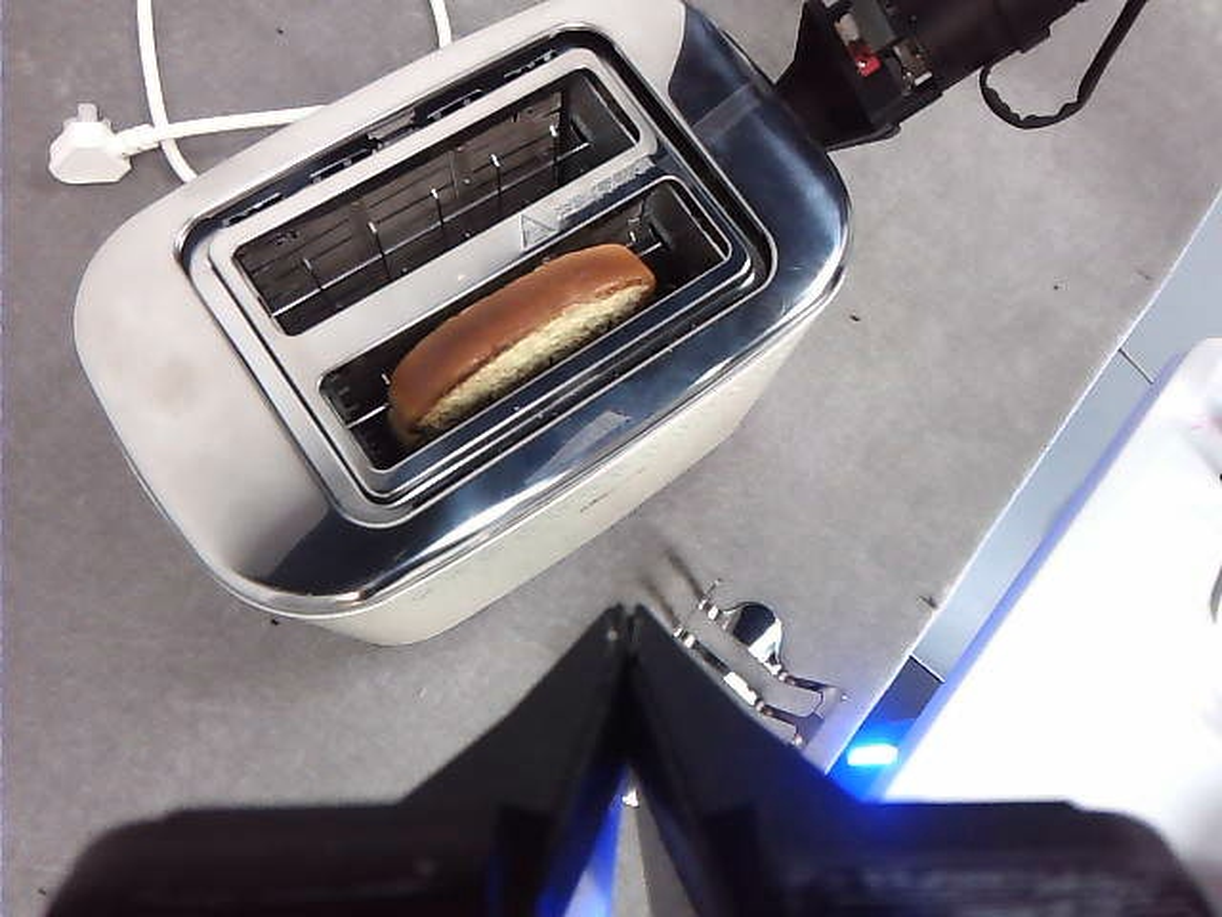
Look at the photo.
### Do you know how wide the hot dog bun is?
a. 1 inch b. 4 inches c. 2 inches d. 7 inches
a. 1 inch

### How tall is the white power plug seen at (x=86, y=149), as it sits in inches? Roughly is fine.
1 inch.

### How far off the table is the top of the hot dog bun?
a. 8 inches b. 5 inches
a. 8 inches

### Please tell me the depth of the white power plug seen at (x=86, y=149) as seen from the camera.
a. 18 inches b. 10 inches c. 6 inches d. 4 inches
a. 18 inches

